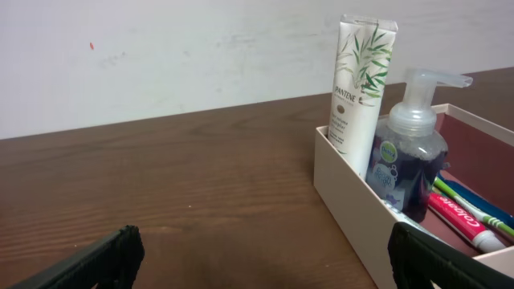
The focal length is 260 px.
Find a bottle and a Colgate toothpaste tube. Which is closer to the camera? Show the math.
Bottle: pixel (409, 151), depth ≈ 25.3 cm
Colgate toothpaste tube: pixel (450, 212), depth ≈ 28.1 cm
Compare the depths: 25.3 < 28.1
Closer: bottle
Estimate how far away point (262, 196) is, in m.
0.36
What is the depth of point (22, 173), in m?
0.45
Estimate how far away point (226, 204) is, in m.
0.35
